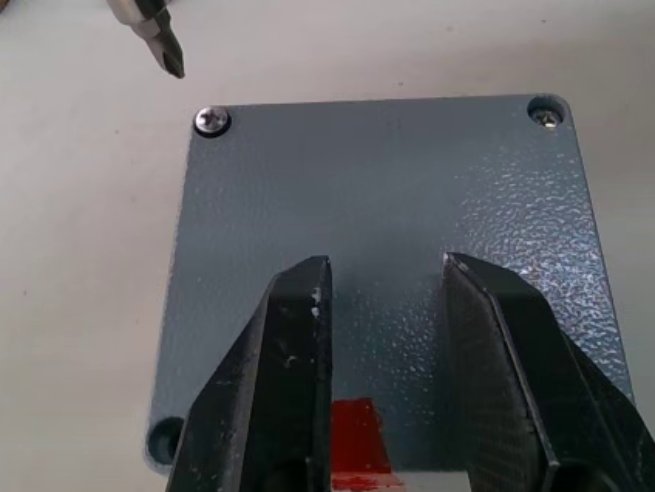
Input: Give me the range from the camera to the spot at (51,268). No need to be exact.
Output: approximately 7 inches
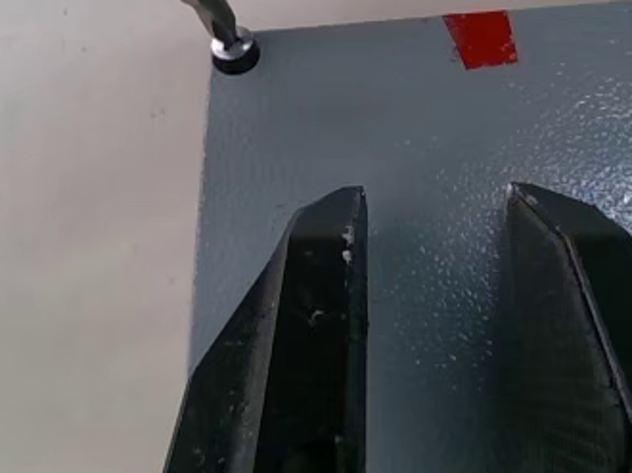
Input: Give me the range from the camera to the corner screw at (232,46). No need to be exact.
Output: approximately 5 inches
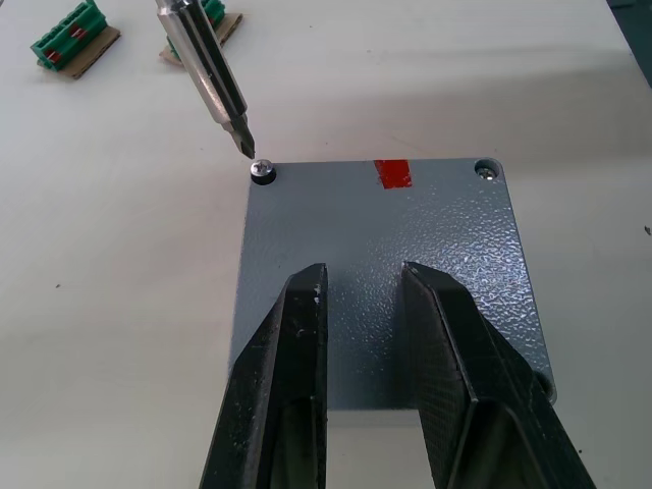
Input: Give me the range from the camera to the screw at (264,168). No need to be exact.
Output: approximately 5 inches
